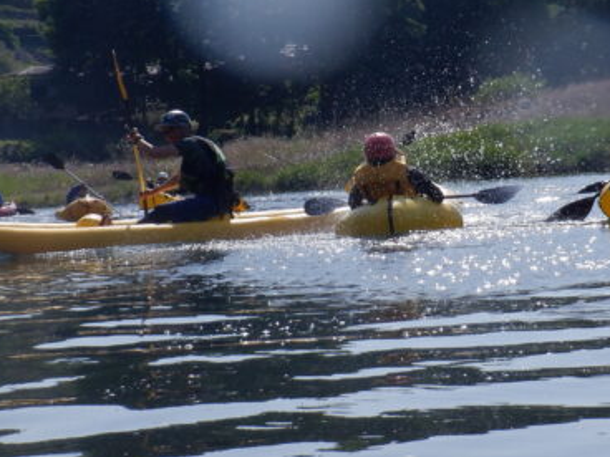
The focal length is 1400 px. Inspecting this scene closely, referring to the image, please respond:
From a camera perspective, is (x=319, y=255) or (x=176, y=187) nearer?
(x=319, y=255)

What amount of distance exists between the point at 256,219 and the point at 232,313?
19.8ft

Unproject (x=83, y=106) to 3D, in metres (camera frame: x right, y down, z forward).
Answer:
(-8.03, -4.44, 51.31)

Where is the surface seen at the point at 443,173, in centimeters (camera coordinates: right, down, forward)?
(277, -111, 2786)

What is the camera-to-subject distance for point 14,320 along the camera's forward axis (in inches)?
336

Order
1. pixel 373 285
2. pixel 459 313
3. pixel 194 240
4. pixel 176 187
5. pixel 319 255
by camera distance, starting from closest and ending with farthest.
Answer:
pixel 459 313 < pixel 373 285 < pixel 319 255 < pixel 194 240 < pixel 176 187

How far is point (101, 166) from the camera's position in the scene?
36.2 m

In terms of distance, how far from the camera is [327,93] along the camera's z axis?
1953 inches

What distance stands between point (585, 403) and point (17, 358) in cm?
317

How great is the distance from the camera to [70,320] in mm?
8264

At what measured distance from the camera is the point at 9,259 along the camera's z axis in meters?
14.8

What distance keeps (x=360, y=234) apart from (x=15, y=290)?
341 centimetres

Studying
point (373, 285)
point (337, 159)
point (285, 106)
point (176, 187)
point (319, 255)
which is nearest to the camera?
point (373, 285)

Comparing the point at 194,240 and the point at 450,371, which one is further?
the point at 194,240

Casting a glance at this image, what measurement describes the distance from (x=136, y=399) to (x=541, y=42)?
52394 millimetres

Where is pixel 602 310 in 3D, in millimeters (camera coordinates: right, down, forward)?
(1472, 408, 6881)

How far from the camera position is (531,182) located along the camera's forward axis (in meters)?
24.3

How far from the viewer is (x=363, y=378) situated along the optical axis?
536 centimetres

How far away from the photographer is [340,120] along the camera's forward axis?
1808 inches

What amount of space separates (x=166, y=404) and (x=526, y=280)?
3.93m

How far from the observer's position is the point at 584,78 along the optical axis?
54.9 meters

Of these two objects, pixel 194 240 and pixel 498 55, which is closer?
pixel 194 240

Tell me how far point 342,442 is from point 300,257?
723cm
